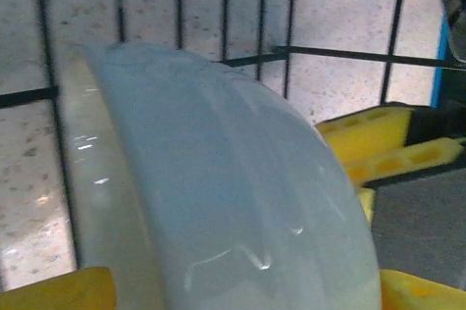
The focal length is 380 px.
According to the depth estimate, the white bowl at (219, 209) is 0.06 m from the camera.
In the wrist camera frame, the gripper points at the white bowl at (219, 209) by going up.
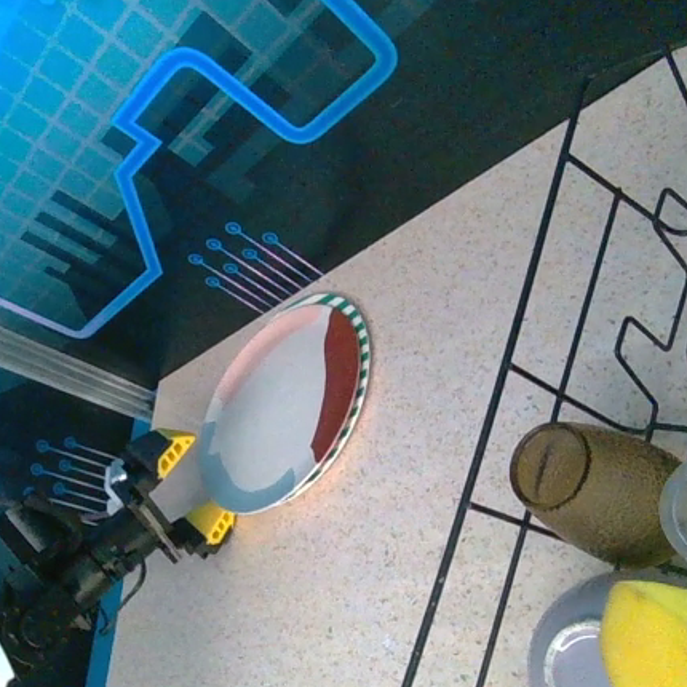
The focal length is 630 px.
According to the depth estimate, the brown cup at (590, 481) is 0.31 m from the camera.
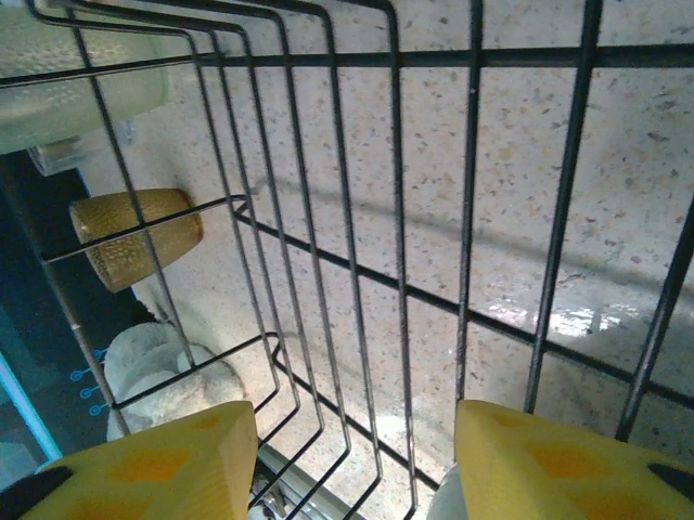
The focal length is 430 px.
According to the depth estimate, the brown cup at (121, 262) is 0.30 m from the camera.
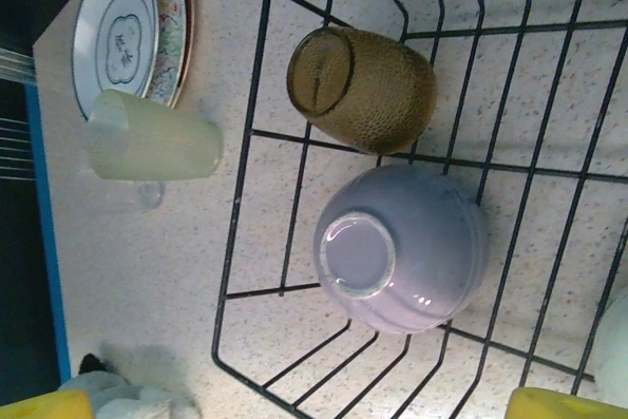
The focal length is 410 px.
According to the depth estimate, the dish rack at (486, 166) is 0.26 m from the camera.
